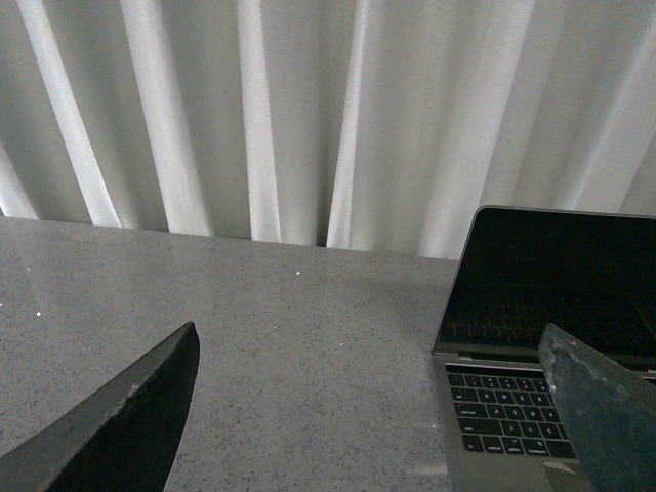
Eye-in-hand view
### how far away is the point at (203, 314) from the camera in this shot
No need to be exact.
53cm

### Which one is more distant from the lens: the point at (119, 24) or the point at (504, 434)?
The point at (119, 24)

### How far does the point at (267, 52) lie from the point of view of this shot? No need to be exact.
50cm

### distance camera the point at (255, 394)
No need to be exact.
42cm

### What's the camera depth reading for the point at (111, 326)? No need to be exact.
50cm

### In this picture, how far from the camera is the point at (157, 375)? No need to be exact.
8cm

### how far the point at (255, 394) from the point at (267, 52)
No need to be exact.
40cm

